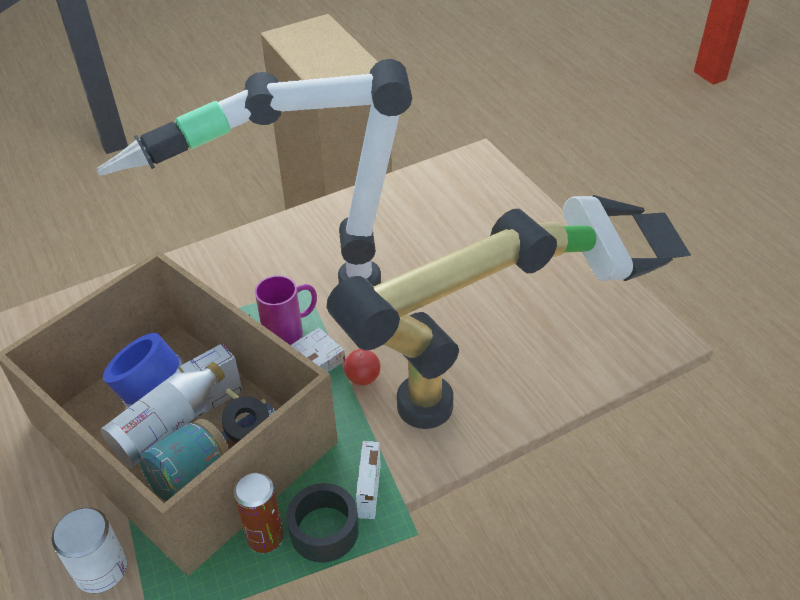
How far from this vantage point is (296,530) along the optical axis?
1231 millimetres

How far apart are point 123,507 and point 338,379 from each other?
0.395m

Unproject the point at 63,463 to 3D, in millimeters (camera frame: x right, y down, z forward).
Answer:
(-523, 254, 1371)

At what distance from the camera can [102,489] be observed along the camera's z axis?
1.316 meters

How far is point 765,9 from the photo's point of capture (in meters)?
4.214

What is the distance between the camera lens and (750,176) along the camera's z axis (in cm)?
333.9

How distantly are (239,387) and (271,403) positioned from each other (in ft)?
0.195

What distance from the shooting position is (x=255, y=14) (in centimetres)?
425.5

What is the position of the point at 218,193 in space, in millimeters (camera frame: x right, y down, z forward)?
(-682, -400, 3316)

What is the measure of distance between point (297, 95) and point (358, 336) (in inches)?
17.77

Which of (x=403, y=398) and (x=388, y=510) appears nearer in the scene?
(x=388, y=510)

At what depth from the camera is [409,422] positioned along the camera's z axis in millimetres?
1402

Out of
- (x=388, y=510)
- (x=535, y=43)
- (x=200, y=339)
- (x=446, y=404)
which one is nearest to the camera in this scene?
(x=388, y=510)

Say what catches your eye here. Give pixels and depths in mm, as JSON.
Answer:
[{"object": "jar", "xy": [182, 457], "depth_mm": 1190}]

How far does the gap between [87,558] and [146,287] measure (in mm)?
473

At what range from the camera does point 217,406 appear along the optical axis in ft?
4.721

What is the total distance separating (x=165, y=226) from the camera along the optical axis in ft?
10.468

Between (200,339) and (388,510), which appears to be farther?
(200,339)
